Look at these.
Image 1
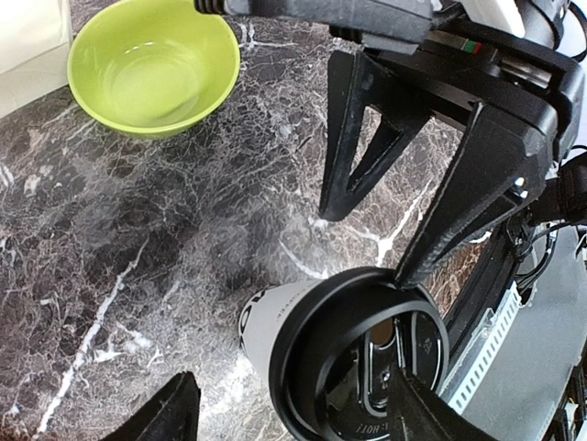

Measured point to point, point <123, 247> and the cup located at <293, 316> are 14.0 centimetres apart.
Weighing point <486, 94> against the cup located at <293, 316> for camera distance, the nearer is point <486, 94>.
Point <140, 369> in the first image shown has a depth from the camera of 18.6 centimetres.
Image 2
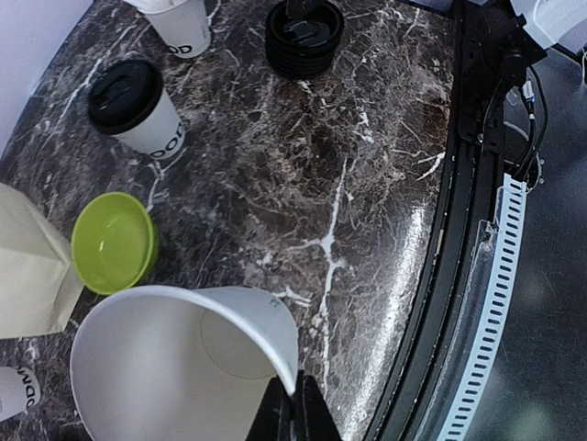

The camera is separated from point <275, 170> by 36.0 centimetres.
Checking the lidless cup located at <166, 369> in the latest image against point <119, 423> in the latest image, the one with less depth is point <119, 423> in the latest image.
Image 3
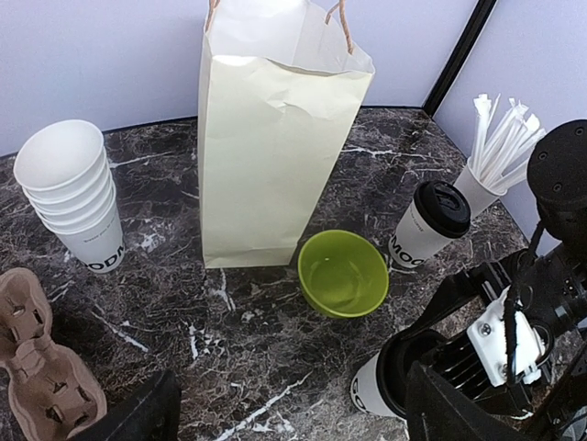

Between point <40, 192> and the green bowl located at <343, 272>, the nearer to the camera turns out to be point <40, 192>.
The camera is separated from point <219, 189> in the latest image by 26.7 centimetres.
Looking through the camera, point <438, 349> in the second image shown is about 30.6 centimetres away.
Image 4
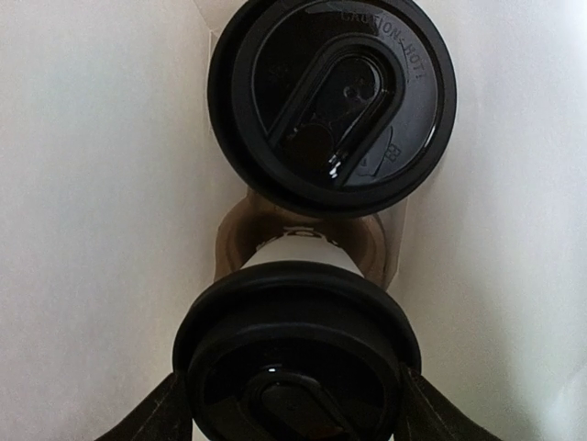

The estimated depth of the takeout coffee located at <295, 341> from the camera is 7.3 centimetres.
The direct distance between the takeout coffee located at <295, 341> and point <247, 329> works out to 1.2 centimetres.
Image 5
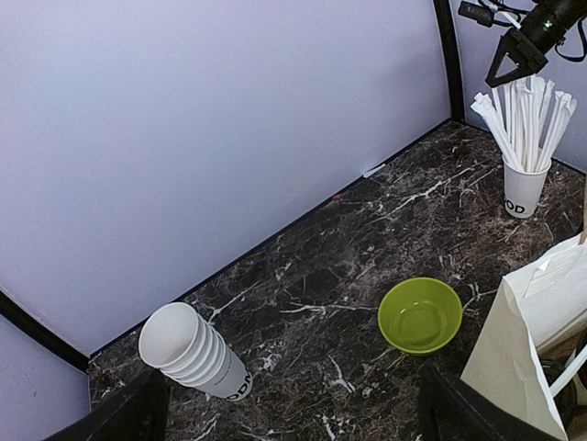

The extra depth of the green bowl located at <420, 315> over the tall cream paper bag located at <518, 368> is 28.1 centimetres.
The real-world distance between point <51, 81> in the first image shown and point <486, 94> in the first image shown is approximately 26.1 centimetres.
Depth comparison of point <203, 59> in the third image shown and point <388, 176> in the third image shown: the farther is point <388, 176> in the third image shown.
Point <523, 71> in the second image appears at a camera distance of 25.4 centimetres.
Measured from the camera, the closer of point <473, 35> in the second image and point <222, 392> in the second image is point <222, 392> in the second image.
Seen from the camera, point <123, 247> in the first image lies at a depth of 19.4 centimetres.
